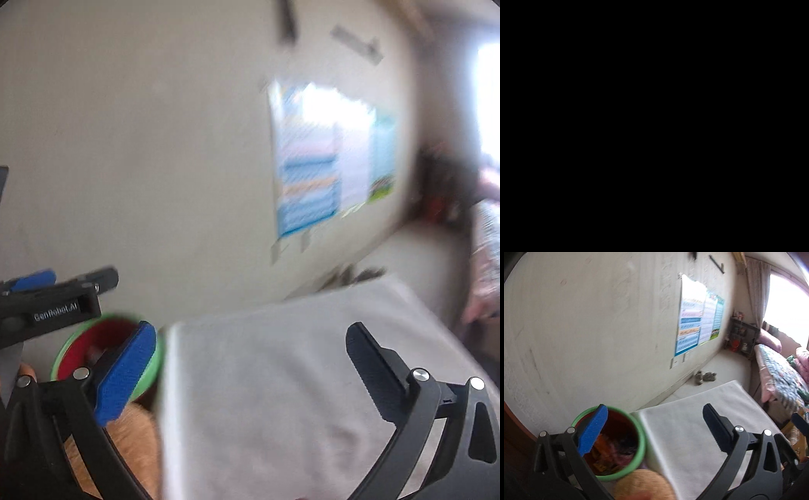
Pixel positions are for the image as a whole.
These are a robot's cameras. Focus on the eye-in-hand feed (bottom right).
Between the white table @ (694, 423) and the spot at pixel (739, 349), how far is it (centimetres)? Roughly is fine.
Close to 253 centimetres.
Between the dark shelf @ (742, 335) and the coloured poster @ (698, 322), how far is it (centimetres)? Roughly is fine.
Close to 193 centimetres.
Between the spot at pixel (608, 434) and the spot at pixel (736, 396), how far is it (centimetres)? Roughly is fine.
Close to 59 centimetres.
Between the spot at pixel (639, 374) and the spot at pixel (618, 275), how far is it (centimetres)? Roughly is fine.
Close to 51 centimetres.
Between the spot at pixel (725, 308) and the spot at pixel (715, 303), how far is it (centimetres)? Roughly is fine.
Close to 62 centimetres.
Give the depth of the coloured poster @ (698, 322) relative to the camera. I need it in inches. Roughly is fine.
Depth: 36 inches.
